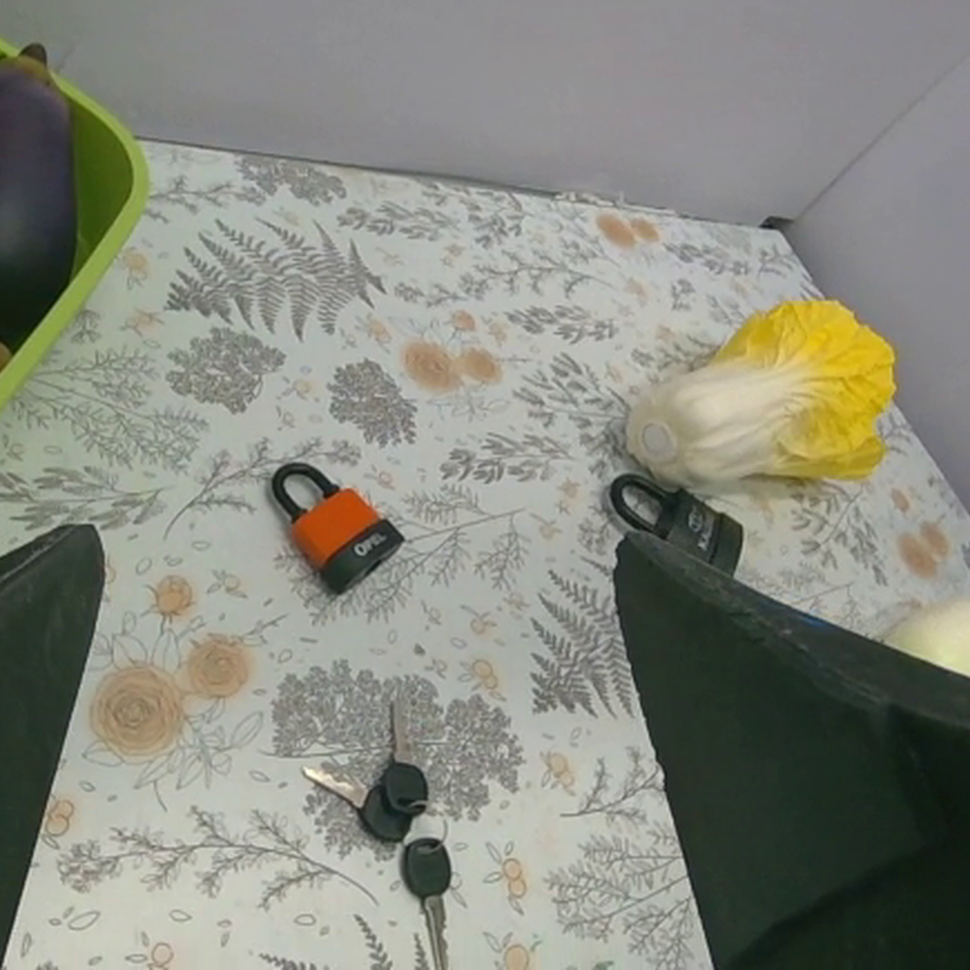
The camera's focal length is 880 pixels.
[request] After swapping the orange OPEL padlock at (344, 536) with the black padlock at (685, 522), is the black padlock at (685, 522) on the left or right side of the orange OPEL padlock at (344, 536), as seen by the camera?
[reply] Left
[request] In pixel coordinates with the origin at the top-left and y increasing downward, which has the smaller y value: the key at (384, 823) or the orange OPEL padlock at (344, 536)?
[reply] The orange OPEL padlock
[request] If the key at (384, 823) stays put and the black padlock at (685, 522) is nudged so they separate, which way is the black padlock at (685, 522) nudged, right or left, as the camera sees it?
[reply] Right
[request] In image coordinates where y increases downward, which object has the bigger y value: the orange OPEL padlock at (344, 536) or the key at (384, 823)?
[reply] The key
